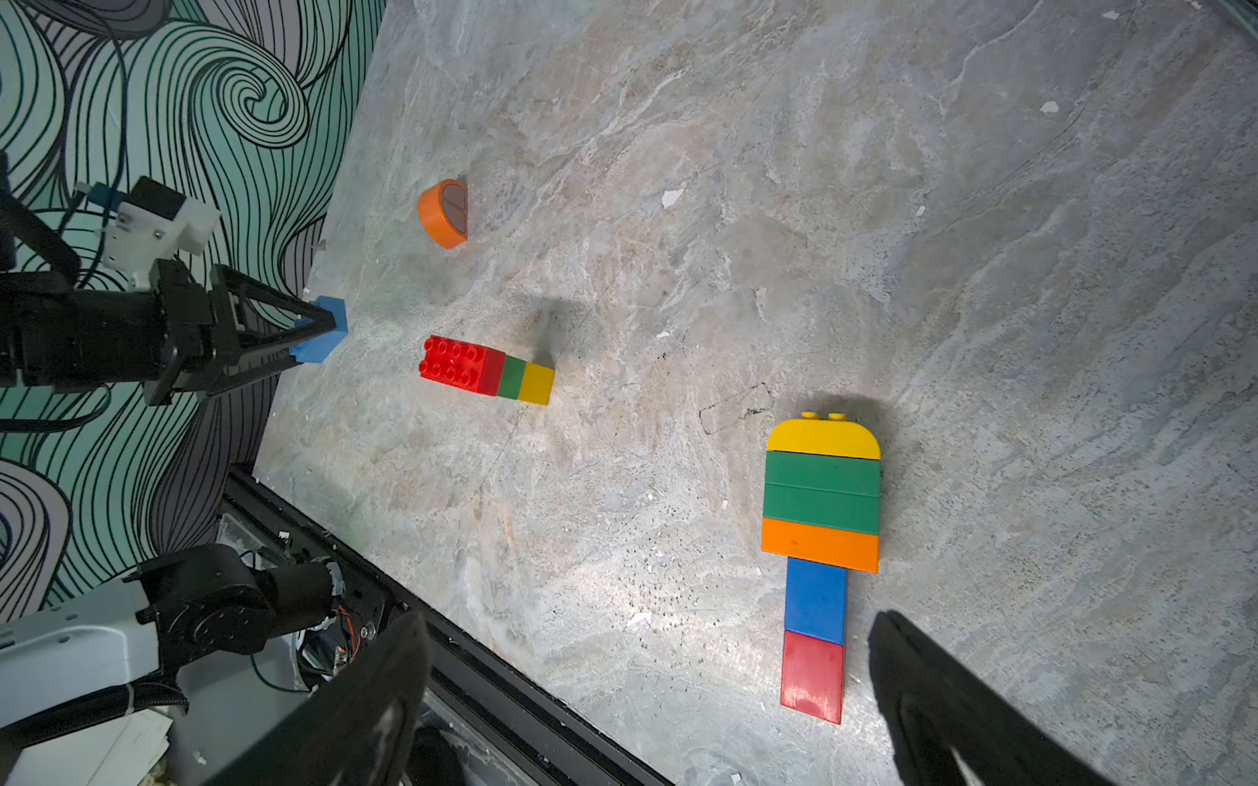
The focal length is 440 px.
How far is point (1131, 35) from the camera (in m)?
0.253
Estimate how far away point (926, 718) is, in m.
0.079
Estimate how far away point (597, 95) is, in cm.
43.4
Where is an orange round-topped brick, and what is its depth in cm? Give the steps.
Pixel: (443, 203)
Endpoints: (419, 214), (466, 214)
Apparent size = 466 - 419 = 47 px
Physical size ≈ 4.8 cm
Depth = focal length · physical size / apparent size = 440 · 4.8 / 47 = 44.9 cm
